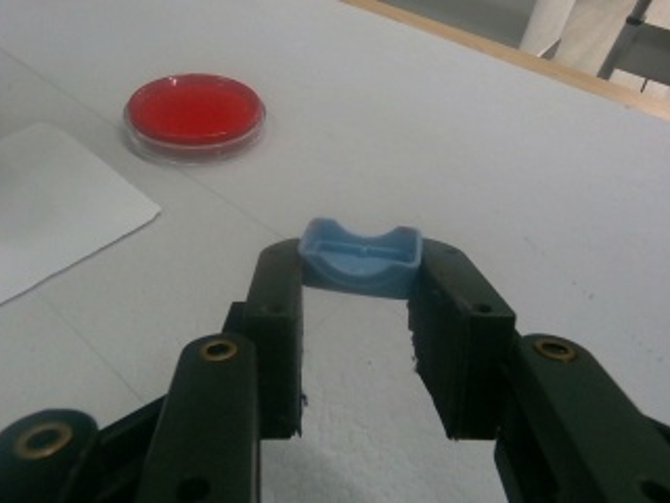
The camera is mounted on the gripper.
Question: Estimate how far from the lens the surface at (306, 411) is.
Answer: About 15.5 cm from the camera.

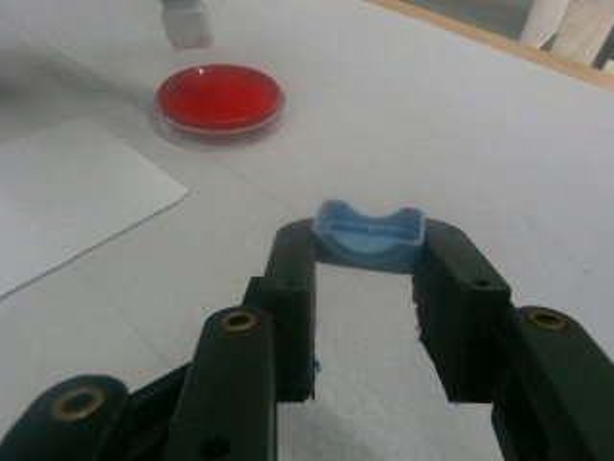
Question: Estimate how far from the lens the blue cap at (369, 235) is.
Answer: About 8.3 cm from the camera.

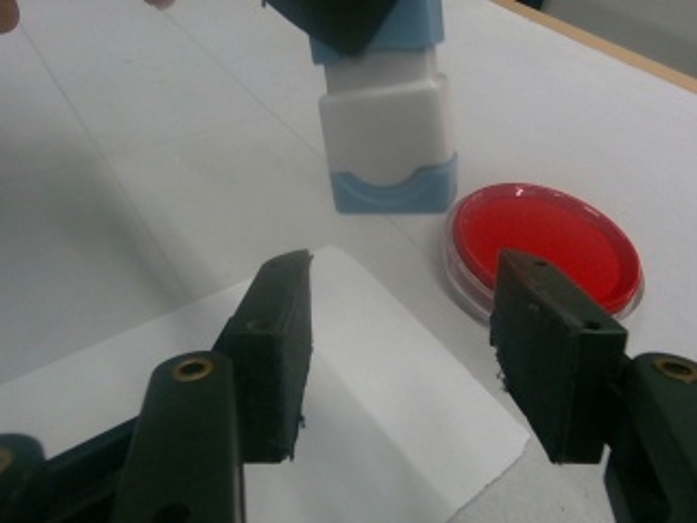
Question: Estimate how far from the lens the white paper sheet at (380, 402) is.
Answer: About 14.8 cm from the camera.

